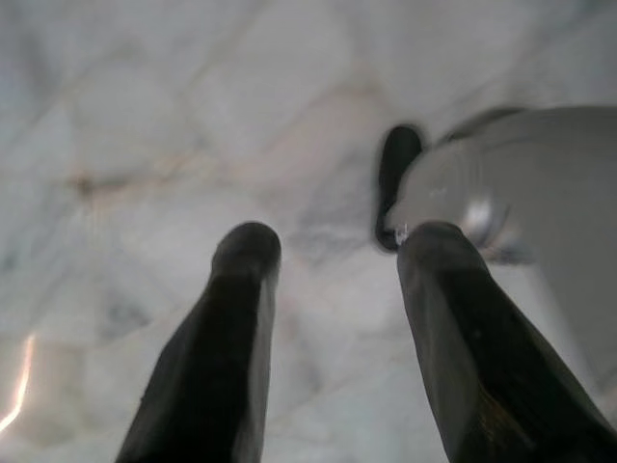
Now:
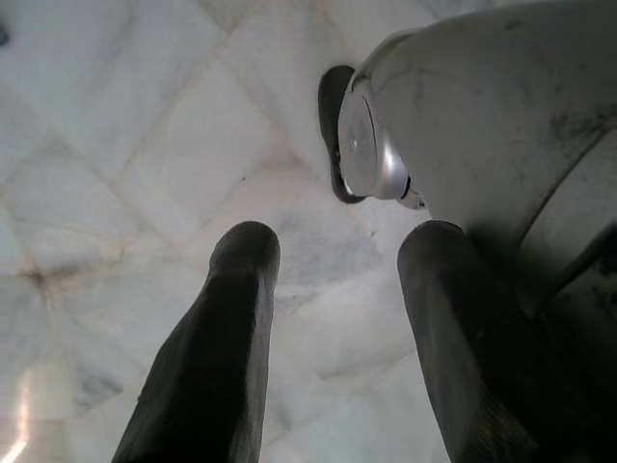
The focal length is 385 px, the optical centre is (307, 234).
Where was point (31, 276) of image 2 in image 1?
[79, 185]
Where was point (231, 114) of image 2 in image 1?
[312, 32]
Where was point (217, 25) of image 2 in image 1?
out of view
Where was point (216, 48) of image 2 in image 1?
out of view
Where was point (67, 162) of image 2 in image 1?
[137, 66]
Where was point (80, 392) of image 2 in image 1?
[106, 319]
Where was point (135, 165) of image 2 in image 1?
[205, 76]
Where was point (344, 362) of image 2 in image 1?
[387, 321]
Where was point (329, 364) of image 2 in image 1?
[371, 321]
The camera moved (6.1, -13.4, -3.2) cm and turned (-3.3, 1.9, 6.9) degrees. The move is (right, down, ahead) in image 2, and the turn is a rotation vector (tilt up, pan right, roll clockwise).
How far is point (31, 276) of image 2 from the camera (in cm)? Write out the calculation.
In image 1: (79, 185)
Lens distortion: small
Without the rotation = (79, 185) rotated by (3.3, -1.9, -6.9) degrees = (54, 191)
Shift in y = 191 − 276 = -85 px
Pixels from centre = 191 − 234 = -43 px
Depth = (focal length × move down − pixels from centre × move ahead) ÷ shift = (385 × (-13.4) − (-43) × (-3.2)) ÷ (-85) = (-5159 − 137.6) ÷ (-85) = -5296.6 ÷ (-85) = 62.3 cm
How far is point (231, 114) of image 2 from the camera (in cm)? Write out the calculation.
In image 1: (312, 32)
Lens distortion: small
Without the rotation = (312, 32) rotated by (3.3, -1.9, -6.9) degrees = (273, 4)
Shift in y = 4 − 114 = -110 px
Pixels from centre = 4 − 234 = -230 px
Depth = (focal length × move down − pixels from centre × move ahead) ÷ shift = (385 × (-13.4) − (-230) × (-3.2)) ÷ (-110) = (-5159 − 736) ÷ (-110) = -5895 ÷ (-110) = 53.6 cm
